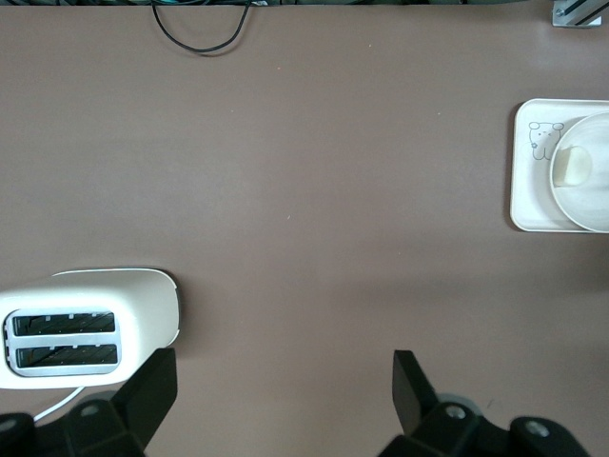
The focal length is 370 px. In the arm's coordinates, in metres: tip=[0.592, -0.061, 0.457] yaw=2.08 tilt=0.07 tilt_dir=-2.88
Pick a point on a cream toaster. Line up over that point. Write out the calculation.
Cream toaster: at (86, 324)
Where the gripper would land: (297, 265)
Gap right in the image ≈ -0.283 m
Gap up in the image ≈ -0.060 m
Image right, in the arm's axes = (cos(yaw), sin(yaw)) = (cos(2.08), sin(2.08)) = (-0.487, 0.873)
Image up, in the arm's axes = (-sin(yaw), cos(yaw)) = (-0.873, -0.487)
Move = gap right * image right + gap up * image up = -0.283 * (-0.487, 0.873) + (-0.060) * (-0.873, -0.487) = (0.190, -0.218) m
Target = tip + move = (0.592, -0.061) + (0.190, -0.218) = (0.782, -0.279) m
Length of the move = sqrt(0.190^2 + (-0.218)^2) = 0.289 m
Lined up before the move (within 0.02 m)? 0.289 >= 0.02, so no
